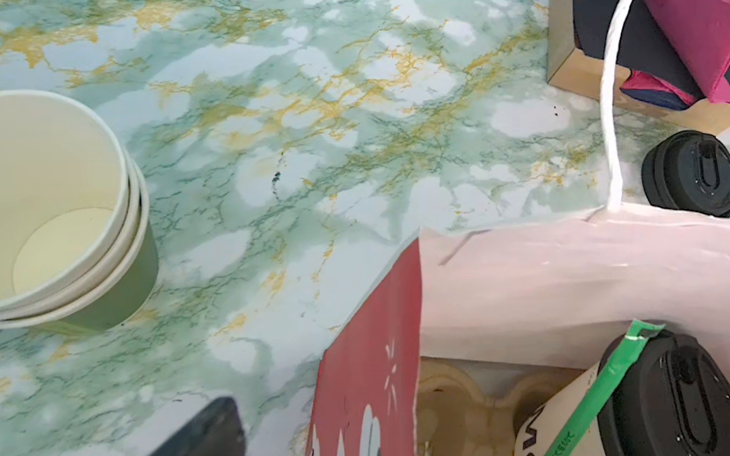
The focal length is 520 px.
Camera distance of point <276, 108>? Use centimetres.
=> I'd say 43.4 cm.
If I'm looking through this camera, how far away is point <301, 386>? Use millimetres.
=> 379 mm from the camera.
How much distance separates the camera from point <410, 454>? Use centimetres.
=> Approximately 12.4 cm.
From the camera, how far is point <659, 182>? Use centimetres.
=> Estimated at 43.1 cm.
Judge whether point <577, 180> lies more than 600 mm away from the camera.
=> Nope.
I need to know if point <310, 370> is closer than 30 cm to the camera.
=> Nope.
